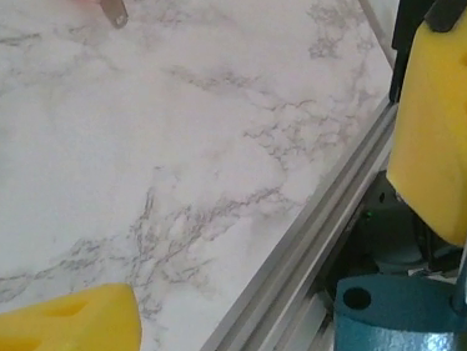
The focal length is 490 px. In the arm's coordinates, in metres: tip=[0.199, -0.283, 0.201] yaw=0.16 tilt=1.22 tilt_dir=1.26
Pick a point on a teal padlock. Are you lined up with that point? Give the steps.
Teal padlock: at (405, 346)
Going straight down, the gripper lands at: (301, 312)
Error right in the picture ≈ -0.002 m
Error up in the picture ≈ -0.008 m
Picture right, in the arm's axes = (cos(yaw), sin(yaw)) = (cos(0.16), sin(0.16)) = (0.987, 0.159)
Picture up, in the arm's axes = (-sin(yaw), cos(yaw)) = (-0.159, 0.987)
Move = error right × picture right + error up × picture up = -0.002 × (0.987, 0.159) + (-0.008) × (-0.159, 0.987) = (-0.001, -0.008) m
New position = tip + move = (0.199, -0.283) + (-0.001, -0.008) = (0.198, -0.291) m
Length of the move = √((-0.001)² + (-0.008)²) = 0.008 m
Lined up (within 0.02 m)? 0.008 < 0.02, so yes
